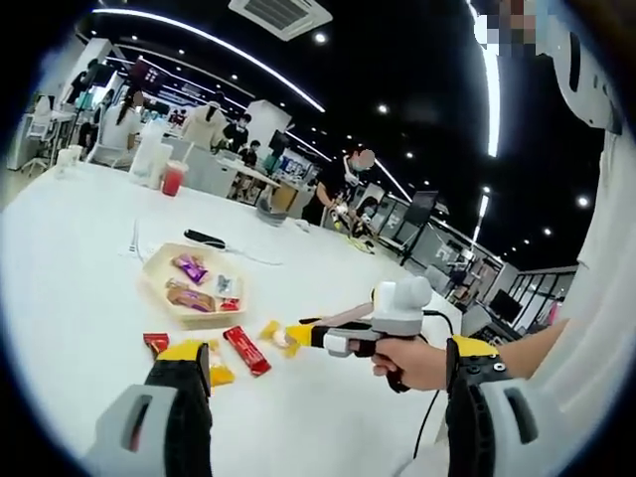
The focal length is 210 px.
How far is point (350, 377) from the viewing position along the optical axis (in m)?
0.330

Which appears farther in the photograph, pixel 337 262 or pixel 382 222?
pixel 382 222

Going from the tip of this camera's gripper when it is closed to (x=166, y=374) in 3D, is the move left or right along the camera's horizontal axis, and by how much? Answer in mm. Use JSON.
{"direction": "left", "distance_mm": 65}

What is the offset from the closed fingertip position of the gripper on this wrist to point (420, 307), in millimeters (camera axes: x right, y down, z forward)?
(122, 27, 108)

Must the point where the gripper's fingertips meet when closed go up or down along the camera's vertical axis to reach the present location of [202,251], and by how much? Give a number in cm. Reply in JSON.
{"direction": "up", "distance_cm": 3.5}

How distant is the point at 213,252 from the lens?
42.4cm

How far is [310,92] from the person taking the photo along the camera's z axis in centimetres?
360.6

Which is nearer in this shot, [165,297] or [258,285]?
[165,297]

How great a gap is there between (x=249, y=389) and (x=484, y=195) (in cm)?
438.3

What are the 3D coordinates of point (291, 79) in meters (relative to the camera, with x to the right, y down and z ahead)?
(-0.619, -3.125, 3.039)

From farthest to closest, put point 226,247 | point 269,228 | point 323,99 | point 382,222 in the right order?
point 382,222 → point 323,99 → point 269,228 → point 226,247

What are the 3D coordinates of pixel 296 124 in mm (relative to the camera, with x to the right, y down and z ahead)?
(-754, -3269, 5013)

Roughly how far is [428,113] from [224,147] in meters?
3.344

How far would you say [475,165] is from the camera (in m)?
3.009

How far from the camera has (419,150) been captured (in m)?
3.862

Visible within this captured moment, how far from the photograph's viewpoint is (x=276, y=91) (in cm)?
423.0

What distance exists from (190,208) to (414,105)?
344.5cm

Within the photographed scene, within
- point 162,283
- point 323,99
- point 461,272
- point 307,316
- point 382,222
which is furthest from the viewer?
point 382,222

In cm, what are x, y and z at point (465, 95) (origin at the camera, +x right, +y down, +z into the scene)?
(179.9, -189.7, 169.3)

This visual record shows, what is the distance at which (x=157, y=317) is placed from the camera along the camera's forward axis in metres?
0.224

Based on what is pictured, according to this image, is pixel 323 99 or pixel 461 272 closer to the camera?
pixel 323 99

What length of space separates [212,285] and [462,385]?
15.84 inches

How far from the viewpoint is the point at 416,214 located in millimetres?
2054

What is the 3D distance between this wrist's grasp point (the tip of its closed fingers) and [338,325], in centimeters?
17.3

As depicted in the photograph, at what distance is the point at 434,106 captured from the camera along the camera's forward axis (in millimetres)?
2326

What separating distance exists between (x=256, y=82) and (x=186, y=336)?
19.367 feet

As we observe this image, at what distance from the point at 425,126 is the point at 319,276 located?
3.627 metres
